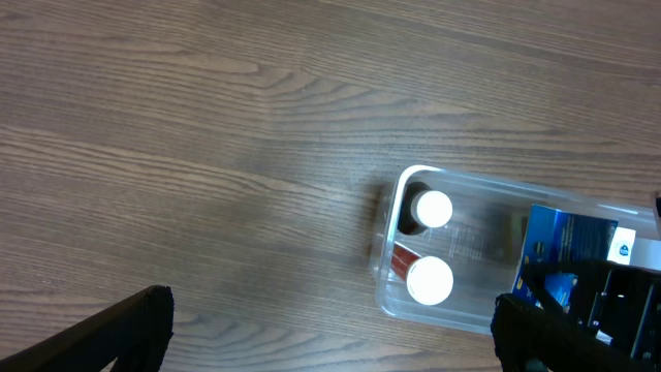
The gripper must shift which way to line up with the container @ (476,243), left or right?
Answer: right
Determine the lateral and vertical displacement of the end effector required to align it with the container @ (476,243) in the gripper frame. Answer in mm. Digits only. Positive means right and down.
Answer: (169, 159)
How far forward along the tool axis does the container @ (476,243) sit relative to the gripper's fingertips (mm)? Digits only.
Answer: 251
